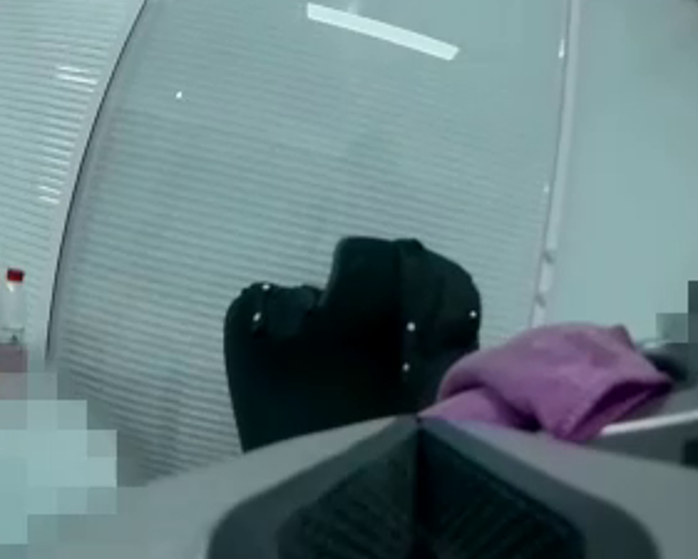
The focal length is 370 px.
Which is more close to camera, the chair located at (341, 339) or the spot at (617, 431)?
the spot at (617, 431)
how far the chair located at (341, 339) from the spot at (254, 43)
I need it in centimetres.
approximately 70.1 cm
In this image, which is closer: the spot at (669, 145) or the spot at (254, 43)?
the spot at (254, 43)
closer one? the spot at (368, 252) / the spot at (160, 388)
the spot at (368, 252)
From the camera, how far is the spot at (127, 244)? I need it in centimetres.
approximately 78.1 cm
